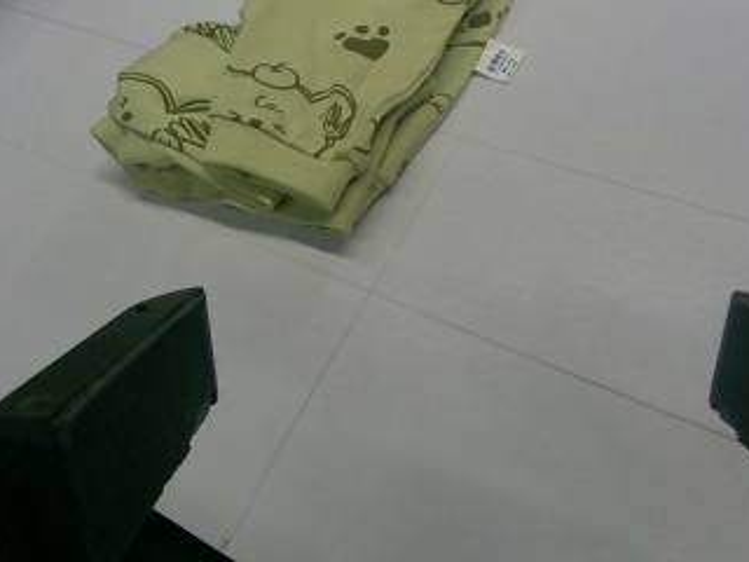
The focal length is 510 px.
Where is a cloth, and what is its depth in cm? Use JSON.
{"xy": [275, 113], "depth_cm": 22.5}
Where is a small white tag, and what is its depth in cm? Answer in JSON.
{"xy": [502, 57], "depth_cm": 27.1}
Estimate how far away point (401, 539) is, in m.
0.169
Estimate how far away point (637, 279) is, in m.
0.204
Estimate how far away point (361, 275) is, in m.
0.218
